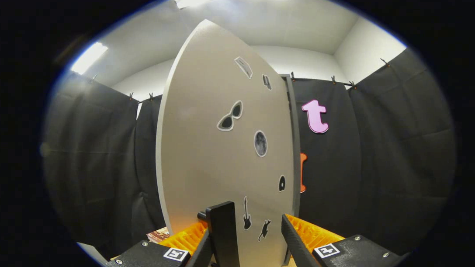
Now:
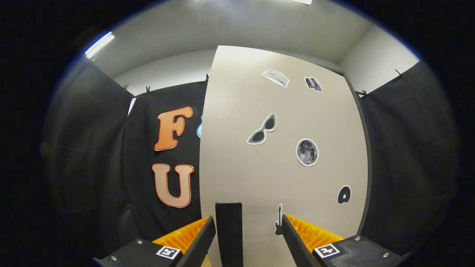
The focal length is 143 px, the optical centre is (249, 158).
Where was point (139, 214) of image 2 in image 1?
[149, 200]
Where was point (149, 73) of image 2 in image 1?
[150, 77]
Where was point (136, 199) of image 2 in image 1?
[147, 187]
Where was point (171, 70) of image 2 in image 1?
hidden
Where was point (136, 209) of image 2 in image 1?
[147, 195]
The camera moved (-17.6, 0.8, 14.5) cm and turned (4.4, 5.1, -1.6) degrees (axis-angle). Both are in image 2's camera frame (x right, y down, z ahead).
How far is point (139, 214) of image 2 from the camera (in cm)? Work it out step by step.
In image 1: (149, 200)
Lens distortion: too large to triangulate
Depth: about 66.6 cm
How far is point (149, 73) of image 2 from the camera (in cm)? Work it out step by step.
In image 1: (150, 77)
Lens distortion: too large to triangulate
Depth: about 111.3 cm
